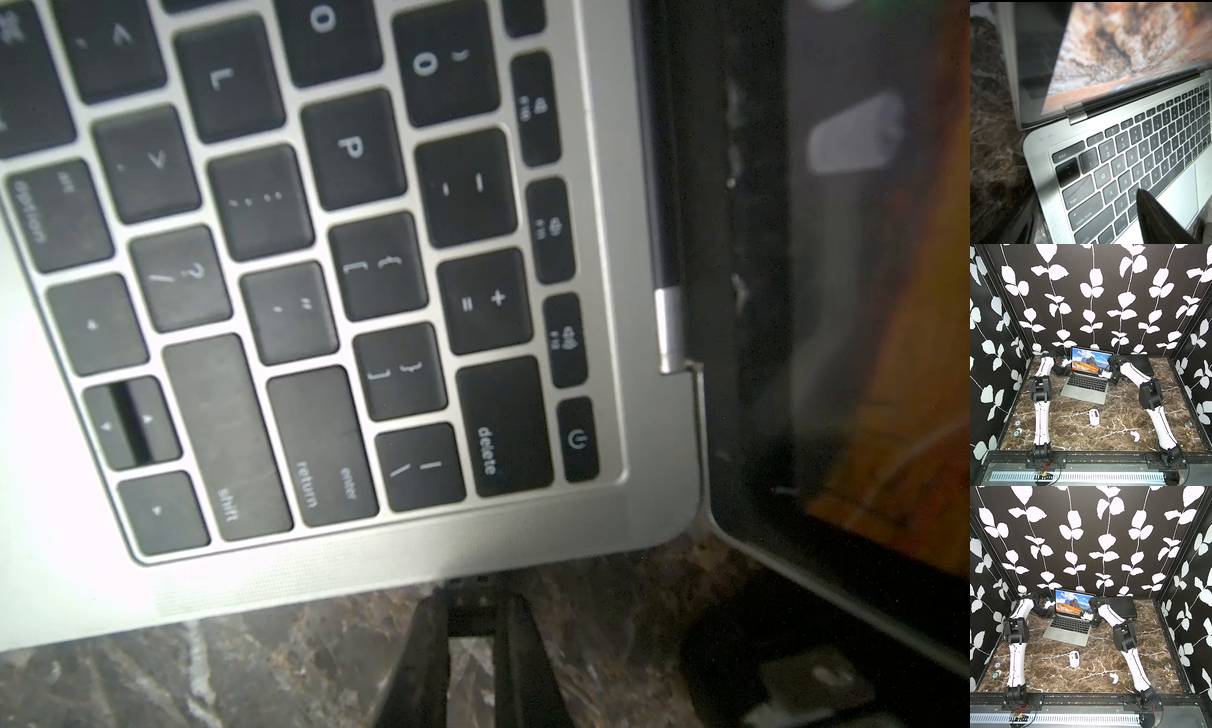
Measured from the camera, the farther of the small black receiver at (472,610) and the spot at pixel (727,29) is the small black receiver at (472,610).
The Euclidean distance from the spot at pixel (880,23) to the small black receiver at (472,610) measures 0.126 m.
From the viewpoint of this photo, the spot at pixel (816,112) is 0.076 m away.
